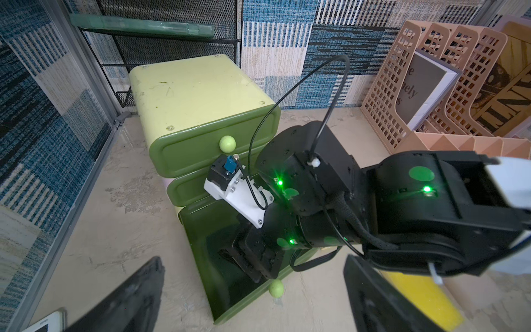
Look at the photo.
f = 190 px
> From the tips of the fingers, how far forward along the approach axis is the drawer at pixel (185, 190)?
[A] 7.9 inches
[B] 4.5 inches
[A]
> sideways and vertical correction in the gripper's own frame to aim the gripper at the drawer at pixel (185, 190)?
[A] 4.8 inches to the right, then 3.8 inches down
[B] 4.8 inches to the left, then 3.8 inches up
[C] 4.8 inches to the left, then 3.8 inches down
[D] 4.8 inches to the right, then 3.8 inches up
[C]
